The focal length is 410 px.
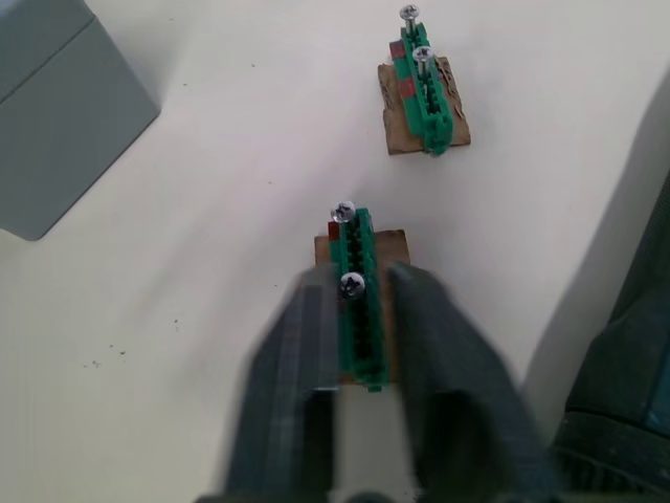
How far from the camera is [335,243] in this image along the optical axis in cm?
11.7

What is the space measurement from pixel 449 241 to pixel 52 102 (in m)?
0.132

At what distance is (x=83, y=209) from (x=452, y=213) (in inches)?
5.29

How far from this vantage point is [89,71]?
13.4 centimetres

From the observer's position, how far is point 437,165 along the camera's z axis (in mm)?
135

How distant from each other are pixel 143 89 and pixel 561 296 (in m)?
0.158

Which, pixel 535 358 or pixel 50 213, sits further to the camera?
pixel 50 213

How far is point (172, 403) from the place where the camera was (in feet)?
0.388

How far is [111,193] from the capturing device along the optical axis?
0.154 meters

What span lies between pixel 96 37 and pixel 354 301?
117mm

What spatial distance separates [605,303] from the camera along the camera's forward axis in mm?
110

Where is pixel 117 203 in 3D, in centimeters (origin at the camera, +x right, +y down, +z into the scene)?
(-8.0, -1.6, 15.2)

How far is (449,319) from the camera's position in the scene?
0.076 meters

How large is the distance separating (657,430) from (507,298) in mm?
49

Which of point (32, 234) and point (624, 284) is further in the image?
point (32, 234)

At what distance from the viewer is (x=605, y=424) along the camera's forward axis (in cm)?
7.6

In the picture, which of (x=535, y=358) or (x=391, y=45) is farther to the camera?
(x=391, y=45)

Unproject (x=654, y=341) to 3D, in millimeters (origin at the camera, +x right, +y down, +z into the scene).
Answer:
(63, 19, 79)

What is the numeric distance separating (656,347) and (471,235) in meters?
0.055

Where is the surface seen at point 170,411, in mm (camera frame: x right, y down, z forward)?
(-47, 48, 117)

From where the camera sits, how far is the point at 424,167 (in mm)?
136
